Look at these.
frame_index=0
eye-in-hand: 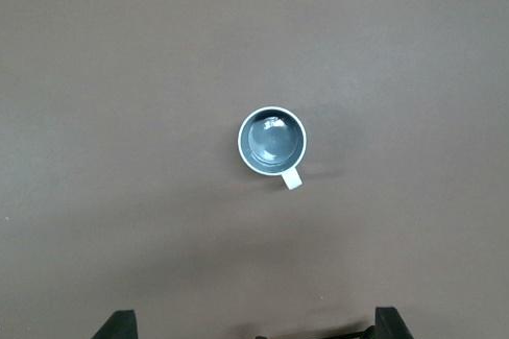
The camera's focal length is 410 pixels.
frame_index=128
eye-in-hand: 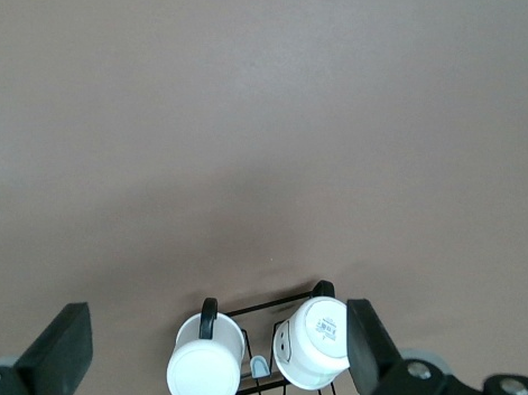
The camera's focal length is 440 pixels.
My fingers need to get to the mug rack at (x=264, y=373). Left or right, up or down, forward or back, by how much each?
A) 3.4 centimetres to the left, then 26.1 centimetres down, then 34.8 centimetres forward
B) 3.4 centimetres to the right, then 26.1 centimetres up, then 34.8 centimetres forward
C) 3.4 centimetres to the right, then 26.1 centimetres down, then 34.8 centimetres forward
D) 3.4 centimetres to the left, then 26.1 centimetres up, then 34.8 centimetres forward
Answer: C) 3.4 centimetres to the right, then 26.1 centimetres down, then 34.8 centimetres forward
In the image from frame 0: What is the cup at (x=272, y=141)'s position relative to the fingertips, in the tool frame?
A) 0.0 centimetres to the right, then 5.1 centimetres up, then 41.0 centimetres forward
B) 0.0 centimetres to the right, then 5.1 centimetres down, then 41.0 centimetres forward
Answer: A) 0.0 centimetres to the right, then 5.1 centimetres up, then 41.0 centimetres forward
